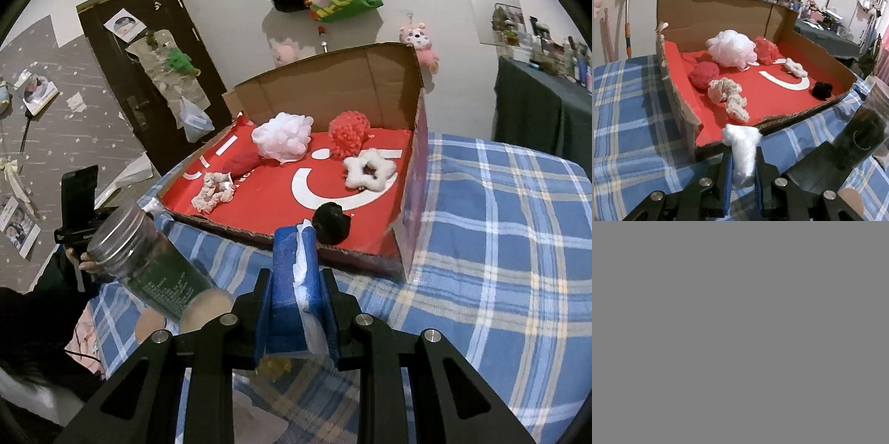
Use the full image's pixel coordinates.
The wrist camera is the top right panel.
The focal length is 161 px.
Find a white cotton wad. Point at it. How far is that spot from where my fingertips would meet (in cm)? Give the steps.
Where the fingertips would meet: at (742, 153), depth ≈ 13.1 cm
White cotton wad: at (742, 149), depth ≈ 11.1 cm
Forward = object depth - fingertip depth = 11.1 - 13.1 = -2.0 cm
Right of the fingertips ≈ 0.0 cm
Down from the fingertips ≈ -0.8 cm
Straight-line distance = √(forward² + right² + down²) = √((-2.0)² + 0.0² + (-0.8)²) = 2.2 cm
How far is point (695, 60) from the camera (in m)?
0.314
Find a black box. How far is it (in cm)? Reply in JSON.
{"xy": [815, 170], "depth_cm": 10.8}
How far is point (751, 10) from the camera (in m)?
0.336
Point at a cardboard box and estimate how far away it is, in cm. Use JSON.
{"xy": [715, 8], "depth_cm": 29.1}
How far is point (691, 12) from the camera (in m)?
0.270
